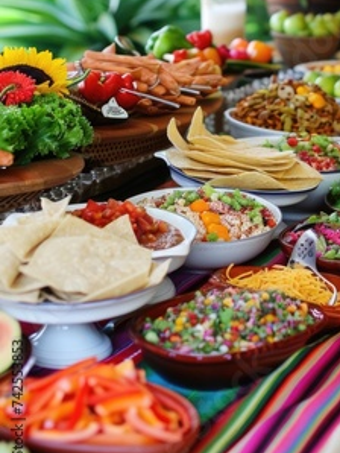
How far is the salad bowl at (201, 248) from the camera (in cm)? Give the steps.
Edges: (132, 202), (282, 214)
Actual span ≈ 25.1 cm
Apparent span = √((282 - 132)² + (214 - 202)²) = 150 px
Focal length ≈ 910 px
Distance from the camera = focal length · actual span / apparent span = 910 · 25.1 / 150 = 152.3 cm
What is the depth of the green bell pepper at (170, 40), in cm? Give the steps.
Edges: (145, 50), (185, 35)
Actual span ≈ 12.6 cm
Apparent span = √((185 - 145)² + (50 - 35)²) = 43 px
Distance from the camera = focal length · actual span / apparent span = 910 · 12.6 / 43 = 266.7 cm
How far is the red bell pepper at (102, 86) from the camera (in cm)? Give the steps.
Edges: (79, 86), (121, 86)
Actual span ≈ 8.8 cm
Apparent span = 121 - 79 = 42 px
Distance from the camera = focal length · actual span / apparent span = 910 · 8.8 / 42 = 190.7 cm
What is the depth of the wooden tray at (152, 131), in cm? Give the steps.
Edges: (92, 141), (218, 110)
Actual span ≈ 26.9 cm
Apparent span = √((218 - 92)² + (141 - 110)²) = 130 px
Distance from the camera = focal length · actual span / apparent span = 910 · 26.9 / 130 = 188.3 cm
